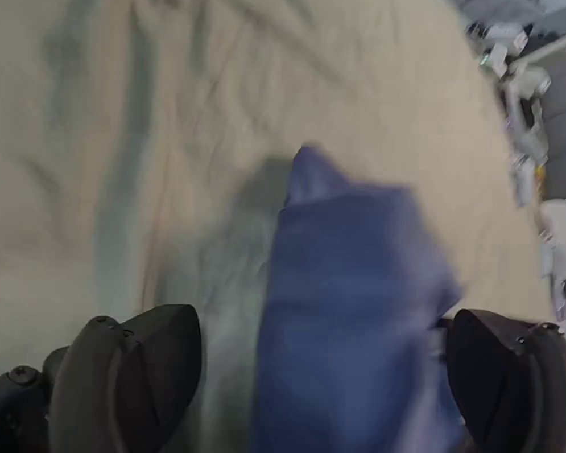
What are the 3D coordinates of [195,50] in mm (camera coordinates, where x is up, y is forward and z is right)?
(94, 156, -51)

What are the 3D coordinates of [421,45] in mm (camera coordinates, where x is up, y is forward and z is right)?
(277, 412, 212)

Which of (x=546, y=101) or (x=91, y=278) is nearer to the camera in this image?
(x=91, y=278)

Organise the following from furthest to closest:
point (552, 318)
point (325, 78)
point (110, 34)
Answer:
point (552, 318) → point (325, 78) → point (110, 34)

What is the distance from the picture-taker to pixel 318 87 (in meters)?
0.216

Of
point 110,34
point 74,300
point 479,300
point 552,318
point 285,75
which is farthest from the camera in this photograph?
point 552,318

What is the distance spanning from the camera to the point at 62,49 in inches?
4.34

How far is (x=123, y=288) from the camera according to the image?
0.382ft

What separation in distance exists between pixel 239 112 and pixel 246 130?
1.0cm

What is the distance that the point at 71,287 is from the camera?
105 millimetres

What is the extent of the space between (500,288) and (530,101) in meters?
0.758

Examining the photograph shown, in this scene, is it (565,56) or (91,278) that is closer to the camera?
(91,278)

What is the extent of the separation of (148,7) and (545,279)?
2.959ft

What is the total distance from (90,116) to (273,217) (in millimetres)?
101

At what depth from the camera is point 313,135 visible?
20.0 centimetres

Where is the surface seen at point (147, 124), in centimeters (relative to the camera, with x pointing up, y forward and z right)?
(4.3, 13.3, -6.2)

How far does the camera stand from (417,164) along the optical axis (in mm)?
283

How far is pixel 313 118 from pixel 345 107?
0.142 feet

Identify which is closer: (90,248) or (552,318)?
(90,248)

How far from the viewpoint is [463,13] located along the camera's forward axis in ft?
8.229

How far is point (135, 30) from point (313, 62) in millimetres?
135

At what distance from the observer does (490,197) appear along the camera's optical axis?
42.7 centimetres

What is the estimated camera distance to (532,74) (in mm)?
805
